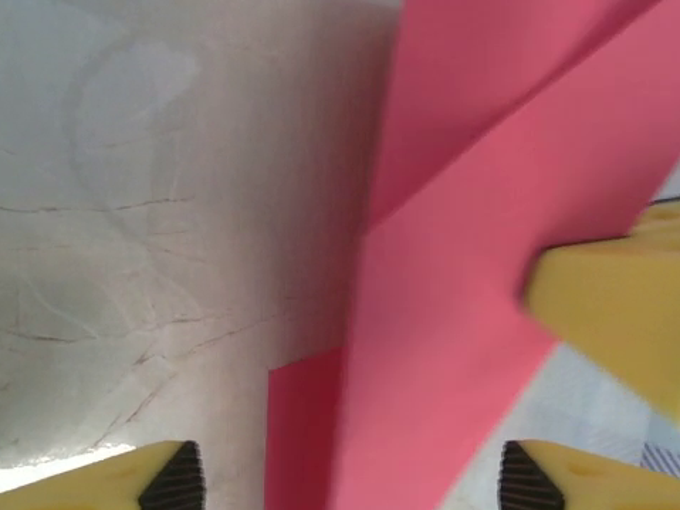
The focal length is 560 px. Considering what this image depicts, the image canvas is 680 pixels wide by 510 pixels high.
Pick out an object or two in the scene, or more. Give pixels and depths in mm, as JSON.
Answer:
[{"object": "paper", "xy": [467, 270], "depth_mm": 117}]

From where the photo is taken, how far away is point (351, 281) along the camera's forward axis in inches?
6.35

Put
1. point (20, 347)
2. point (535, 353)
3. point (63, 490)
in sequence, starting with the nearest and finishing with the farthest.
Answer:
point (63, 490) < point (20, 347) < point (535, 353)

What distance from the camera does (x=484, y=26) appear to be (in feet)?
0.353

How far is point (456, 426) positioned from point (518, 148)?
6.3cm

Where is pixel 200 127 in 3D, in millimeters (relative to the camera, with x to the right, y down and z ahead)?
(-28, -26, 114)

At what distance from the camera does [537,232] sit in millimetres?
117

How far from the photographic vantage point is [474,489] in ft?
0.860

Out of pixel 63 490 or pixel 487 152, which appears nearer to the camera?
pixel 63 490

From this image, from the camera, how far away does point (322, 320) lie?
0.155 meters

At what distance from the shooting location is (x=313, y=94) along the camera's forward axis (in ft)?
0.447

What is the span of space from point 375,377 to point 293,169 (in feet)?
0.174

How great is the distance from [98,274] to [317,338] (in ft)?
0.219

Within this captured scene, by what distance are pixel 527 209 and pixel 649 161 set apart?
0.027 meters

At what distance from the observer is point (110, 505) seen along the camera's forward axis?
0.223 feet

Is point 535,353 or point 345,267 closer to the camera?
point 535,353

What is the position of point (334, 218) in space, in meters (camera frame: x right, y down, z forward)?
(-0.001, -0.010, 0.151)

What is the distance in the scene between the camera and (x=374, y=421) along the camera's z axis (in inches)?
4.78
